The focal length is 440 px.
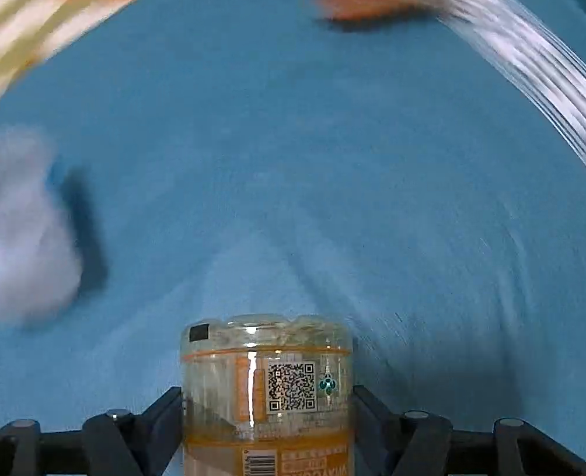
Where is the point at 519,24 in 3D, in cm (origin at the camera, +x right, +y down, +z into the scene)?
(15.2, -14.8, 23.9)

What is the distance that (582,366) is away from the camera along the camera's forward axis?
0.167 meters

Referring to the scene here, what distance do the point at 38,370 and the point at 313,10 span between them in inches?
10.32

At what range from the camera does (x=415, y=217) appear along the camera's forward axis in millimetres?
198

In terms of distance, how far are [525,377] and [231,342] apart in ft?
0.445

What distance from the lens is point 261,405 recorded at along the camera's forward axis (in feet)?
0.371

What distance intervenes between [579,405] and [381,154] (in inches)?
6.11

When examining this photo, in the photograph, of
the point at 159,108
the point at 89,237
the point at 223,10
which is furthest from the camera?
the point at 223,10

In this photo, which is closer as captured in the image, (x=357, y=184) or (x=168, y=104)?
(x=357, y=184)

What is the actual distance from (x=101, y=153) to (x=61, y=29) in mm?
474

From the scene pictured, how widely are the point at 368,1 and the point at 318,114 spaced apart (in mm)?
77

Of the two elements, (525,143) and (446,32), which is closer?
(525,143)

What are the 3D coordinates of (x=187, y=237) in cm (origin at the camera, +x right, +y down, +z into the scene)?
(-5.0, -0.1, 20.2)

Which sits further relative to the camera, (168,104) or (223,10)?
(223,10)

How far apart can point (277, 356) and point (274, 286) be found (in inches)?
2.97

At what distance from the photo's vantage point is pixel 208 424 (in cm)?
11.5

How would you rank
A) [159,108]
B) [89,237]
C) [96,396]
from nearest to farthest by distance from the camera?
[96,396], [89,237], [159,108]

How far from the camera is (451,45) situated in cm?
23.4

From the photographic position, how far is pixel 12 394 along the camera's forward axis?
18.1 cm

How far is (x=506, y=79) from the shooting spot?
0.734ft

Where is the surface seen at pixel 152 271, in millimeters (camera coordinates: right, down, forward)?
(-66, 15, 198)

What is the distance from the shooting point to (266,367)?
4.55 inches

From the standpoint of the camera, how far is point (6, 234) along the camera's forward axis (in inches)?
5.93
